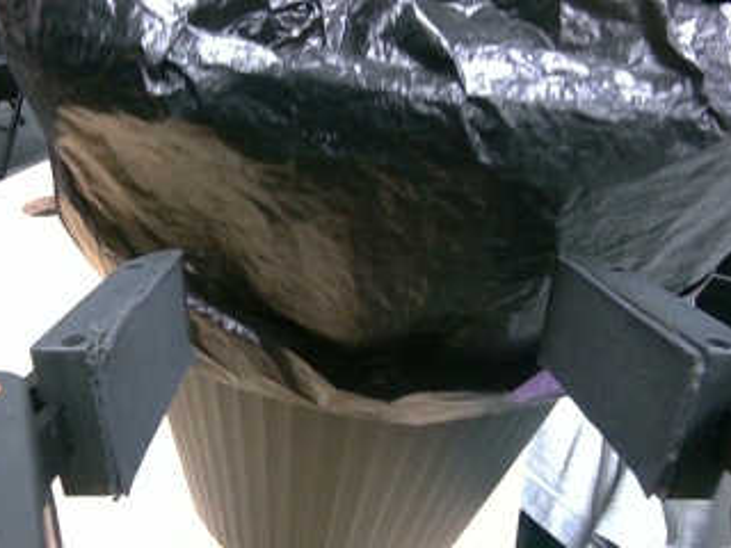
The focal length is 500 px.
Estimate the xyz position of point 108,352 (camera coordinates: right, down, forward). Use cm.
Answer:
(-3.8, 1.2, 6.9)

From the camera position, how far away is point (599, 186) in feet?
0.346

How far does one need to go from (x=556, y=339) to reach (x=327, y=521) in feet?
0.445

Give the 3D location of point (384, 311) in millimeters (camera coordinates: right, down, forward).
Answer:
(4, 9, 121)

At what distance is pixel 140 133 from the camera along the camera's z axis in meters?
0.096

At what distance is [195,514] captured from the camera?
0.916ft

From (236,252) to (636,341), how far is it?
0.085 m

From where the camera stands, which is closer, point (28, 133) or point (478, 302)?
point (478, 302)

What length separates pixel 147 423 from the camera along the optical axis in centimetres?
8.4

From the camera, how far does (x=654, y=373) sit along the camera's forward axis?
0.253ft

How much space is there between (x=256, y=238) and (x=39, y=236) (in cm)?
46.0

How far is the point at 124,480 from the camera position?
7.5 cm

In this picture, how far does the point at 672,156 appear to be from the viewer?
108 mm

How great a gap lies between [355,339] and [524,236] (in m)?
0.049

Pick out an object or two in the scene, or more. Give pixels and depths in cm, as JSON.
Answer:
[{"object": "ribbed dark bin", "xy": [334, 478], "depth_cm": 17.5}]

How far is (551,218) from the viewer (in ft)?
0.353

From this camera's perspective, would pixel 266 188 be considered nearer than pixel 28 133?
Yes

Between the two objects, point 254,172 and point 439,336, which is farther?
point 439,336
